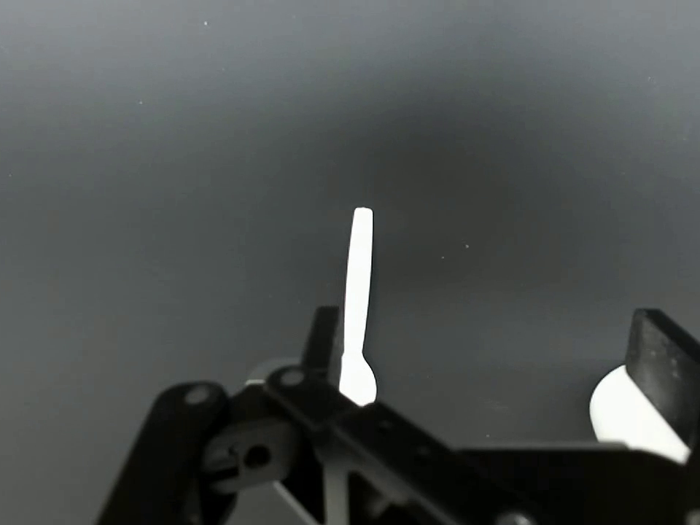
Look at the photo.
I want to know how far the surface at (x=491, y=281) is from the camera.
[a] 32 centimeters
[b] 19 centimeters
a

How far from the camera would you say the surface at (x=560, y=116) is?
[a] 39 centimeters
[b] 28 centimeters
b

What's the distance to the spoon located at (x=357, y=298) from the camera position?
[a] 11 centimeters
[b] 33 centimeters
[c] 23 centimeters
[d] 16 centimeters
b

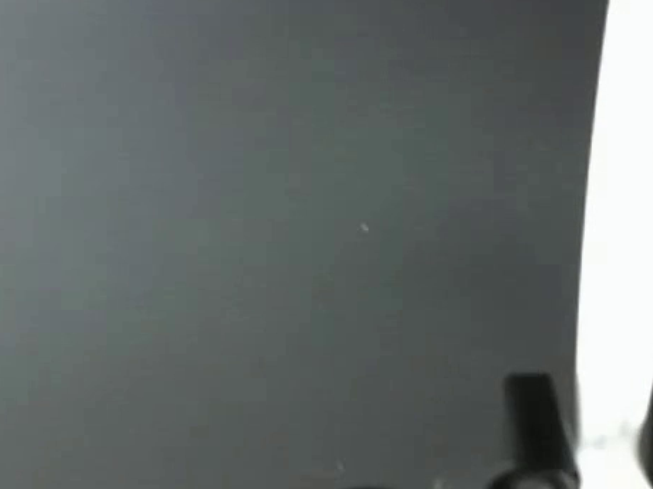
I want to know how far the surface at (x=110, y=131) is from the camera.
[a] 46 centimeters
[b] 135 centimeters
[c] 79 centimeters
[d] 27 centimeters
d

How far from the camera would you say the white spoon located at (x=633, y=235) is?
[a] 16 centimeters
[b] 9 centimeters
a

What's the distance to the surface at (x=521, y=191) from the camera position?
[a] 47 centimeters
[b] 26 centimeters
b

